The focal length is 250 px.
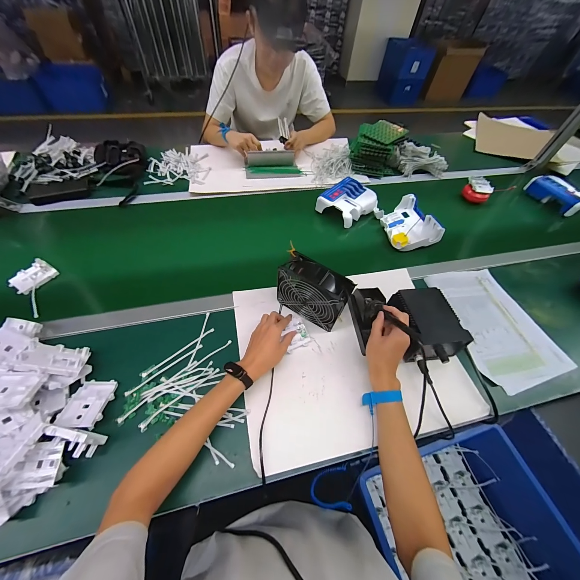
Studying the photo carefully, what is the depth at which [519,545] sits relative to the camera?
1.973 ft

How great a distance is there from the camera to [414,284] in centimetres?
69.0

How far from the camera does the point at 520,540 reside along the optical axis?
0.601 m

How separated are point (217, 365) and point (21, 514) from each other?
33.7 cm

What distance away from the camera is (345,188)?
31.53 inches

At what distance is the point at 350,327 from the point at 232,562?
43.1 centimetres

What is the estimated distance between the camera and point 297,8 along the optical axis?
0.752 metres

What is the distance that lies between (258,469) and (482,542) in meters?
0.652

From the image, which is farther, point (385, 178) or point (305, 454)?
point (385, 178)

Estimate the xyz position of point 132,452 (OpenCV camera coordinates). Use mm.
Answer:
(-273, 283, 434)

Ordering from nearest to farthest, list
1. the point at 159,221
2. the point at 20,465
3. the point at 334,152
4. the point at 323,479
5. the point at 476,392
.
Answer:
the point at 20,465 < the point at 476,392 < the point at 323,479 < the point at 159,221 < the point at 334,152

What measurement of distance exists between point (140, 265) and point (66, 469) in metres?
0.681

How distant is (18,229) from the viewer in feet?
2.548

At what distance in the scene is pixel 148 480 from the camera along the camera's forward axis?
0.339 m

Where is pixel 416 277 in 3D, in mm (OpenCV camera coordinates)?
(355, -36, 700)

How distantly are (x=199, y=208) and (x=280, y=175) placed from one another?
316mm

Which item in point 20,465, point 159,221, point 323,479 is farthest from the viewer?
point 159,221

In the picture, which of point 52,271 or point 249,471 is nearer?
point 249,471

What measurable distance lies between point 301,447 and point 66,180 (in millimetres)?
1021

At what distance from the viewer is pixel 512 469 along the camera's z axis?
0.602 m

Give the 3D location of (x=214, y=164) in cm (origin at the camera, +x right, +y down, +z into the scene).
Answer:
(-28.0, -46.7, 92.7)

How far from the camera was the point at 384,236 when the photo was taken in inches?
30.73

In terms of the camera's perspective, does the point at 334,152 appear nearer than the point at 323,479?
No
